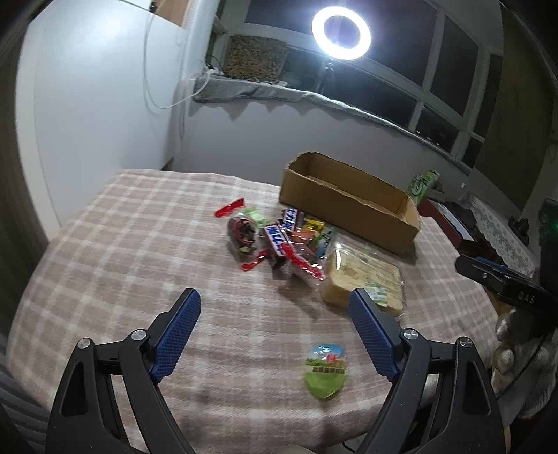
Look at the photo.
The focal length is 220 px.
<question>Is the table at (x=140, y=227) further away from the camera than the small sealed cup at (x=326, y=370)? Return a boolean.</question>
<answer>True</answer>
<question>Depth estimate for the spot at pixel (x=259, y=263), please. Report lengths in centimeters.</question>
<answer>It's about 26.3cm away.</answer>
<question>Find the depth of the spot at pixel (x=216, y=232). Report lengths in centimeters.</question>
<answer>Roughly 29.0cm from the viewpoint.</answer>
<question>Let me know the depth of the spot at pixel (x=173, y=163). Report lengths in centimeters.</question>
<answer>Close to 78.5cm.</answer>
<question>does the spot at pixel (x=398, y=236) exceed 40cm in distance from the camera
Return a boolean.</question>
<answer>False</answer>
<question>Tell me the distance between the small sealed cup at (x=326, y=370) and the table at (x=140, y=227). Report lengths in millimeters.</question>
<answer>Looks like 288mm.</answer>
